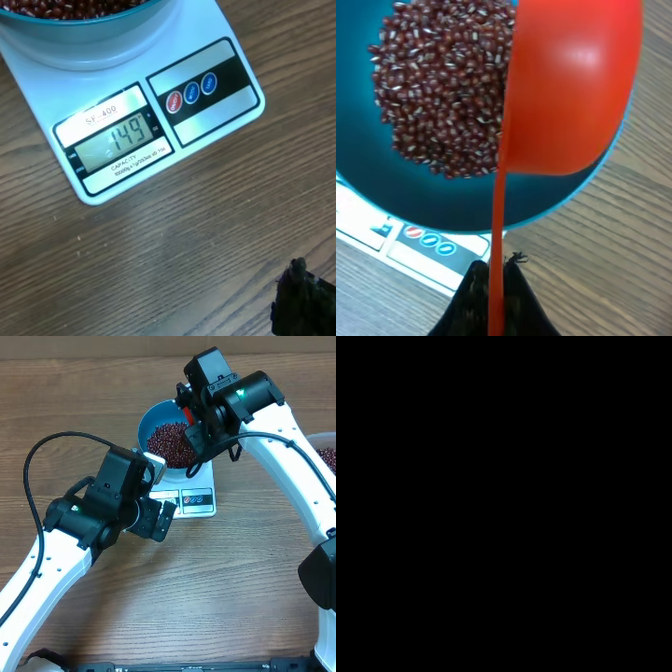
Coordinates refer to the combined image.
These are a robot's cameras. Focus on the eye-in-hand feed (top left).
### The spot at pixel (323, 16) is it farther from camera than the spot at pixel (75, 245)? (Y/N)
Y.

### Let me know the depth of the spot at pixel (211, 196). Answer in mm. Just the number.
263

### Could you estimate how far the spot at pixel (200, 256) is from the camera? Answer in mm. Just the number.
258

